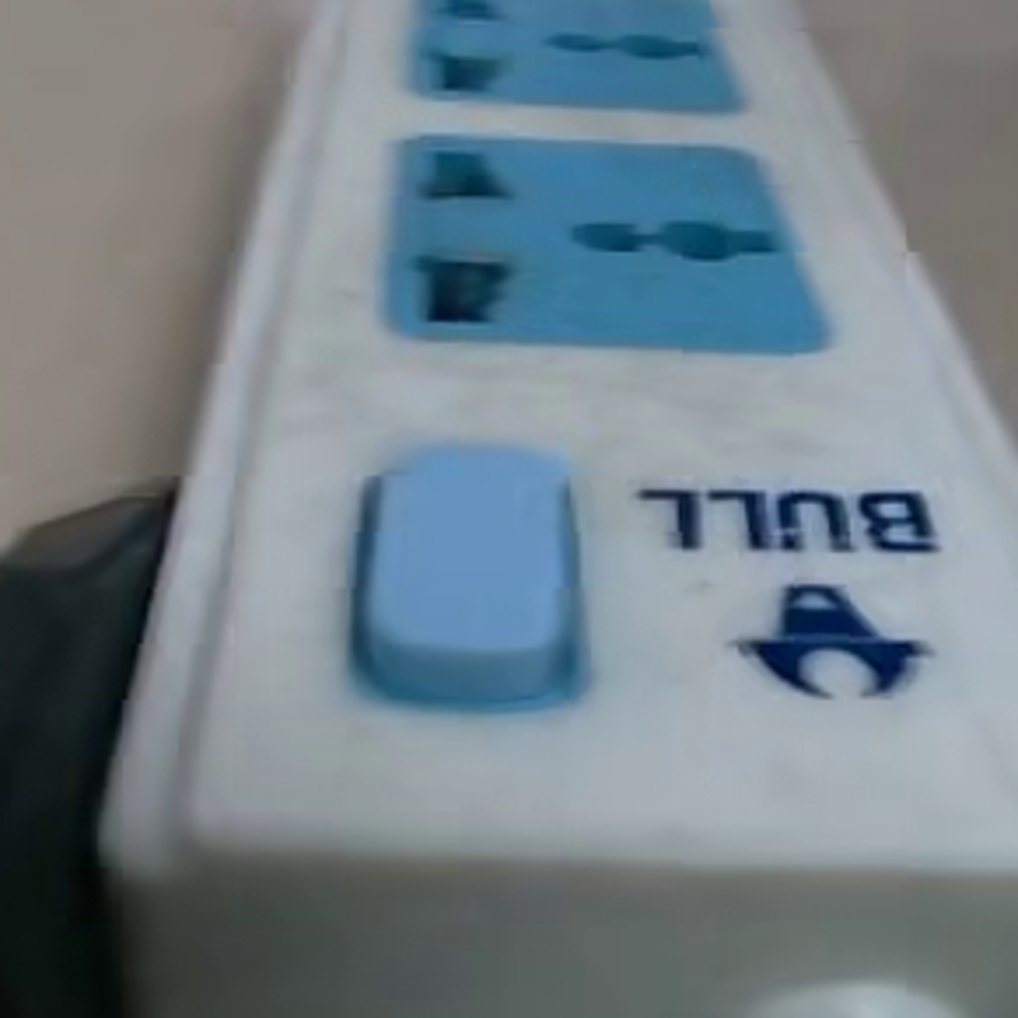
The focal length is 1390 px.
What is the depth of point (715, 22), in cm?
16.0
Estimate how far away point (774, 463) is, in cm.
9.2
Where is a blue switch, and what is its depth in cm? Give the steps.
Location: (467, 575)
Edges: (358, 578), (575, 578)
Size in pixels = 575 - 358 = 217 px
Real size ≈ 1.2 cm
Depth = focal length * real size / size in pixels = 1390 * 1.2 / 217 = 7.7 cm
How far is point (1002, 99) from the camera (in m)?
0.235
